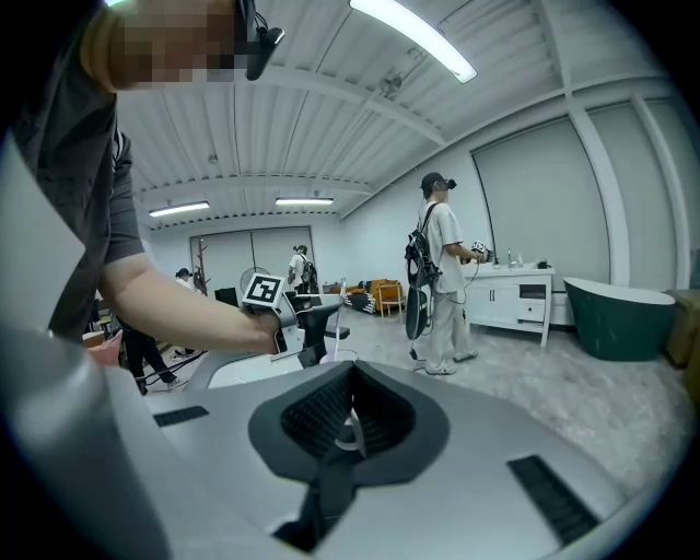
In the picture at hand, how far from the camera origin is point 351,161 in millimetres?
2510

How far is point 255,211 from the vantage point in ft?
12.393

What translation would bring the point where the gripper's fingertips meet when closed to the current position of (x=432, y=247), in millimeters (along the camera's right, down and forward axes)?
(567, -302, 1009)

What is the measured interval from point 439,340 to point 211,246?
536.4cm

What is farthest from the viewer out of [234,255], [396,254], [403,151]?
[234,255]

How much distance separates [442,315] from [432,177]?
3.564 ft

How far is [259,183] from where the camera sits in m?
2.386

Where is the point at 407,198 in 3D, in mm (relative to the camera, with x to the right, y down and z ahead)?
(1028, -1644, 2958)

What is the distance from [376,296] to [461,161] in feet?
9.132

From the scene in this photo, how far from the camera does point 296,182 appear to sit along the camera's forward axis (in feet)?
8.866

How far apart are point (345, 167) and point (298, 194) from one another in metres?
1.338

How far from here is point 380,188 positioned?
10.691ft

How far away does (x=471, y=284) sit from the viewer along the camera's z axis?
1749 millimetres

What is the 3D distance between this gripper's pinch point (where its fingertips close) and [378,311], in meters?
3.466

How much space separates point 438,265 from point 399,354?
1157 millimetres

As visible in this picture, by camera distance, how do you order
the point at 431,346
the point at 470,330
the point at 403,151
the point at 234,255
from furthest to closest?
the point at 234,255
the point at 403,151
the point at 470,330
the point at 431,346

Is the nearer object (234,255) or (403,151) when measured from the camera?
(403,151)

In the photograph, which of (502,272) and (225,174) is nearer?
(502,272)

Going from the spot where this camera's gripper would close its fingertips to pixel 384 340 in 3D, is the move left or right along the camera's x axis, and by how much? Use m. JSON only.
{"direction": "right", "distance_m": 0.414}

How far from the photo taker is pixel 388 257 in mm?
3679

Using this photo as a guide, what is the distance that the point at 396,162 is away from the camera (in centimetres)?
265.5

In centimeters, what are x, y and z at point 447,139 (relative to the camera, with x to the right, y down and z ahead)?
(136.5, -210.2, 178.2)

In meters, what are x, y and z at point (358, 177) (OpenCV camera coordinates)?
(0.066, -2.186, 3.114)

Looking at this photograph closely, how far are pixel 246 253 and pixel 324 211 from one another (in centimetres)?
259.4

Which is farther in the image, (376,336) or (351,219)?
(351,219)

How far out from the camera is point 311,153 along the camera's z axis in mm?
2140

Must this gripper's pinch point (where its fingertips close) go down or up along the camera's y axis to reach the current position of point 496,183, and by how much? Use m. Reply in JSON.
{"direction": "up", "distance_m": 1.431}
